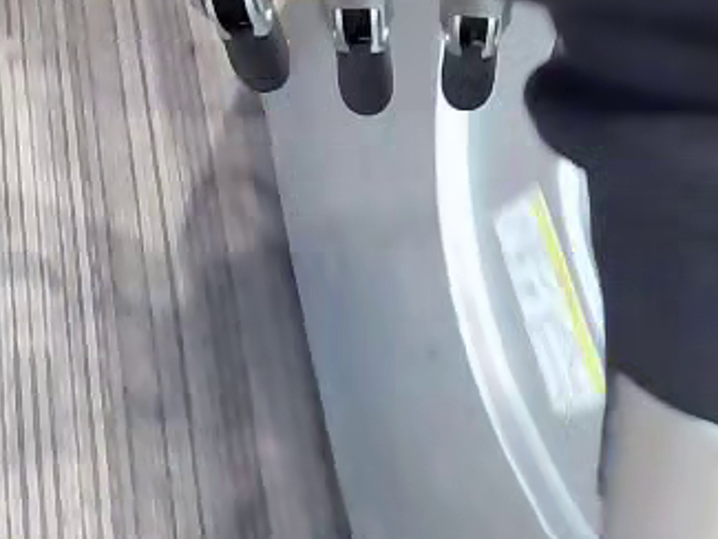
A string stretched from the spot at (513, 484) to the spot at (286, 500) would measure 190 mm.
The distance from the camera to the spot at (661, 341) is 55 mm.
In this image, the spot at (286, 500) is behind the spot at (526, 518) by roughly 151 mm.
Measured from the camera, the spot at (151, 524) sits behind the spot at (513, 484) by 109 mm.
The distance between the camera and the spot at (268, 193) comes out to 490 mm.
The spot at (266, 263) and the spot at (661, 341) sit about 426 mm from each other.
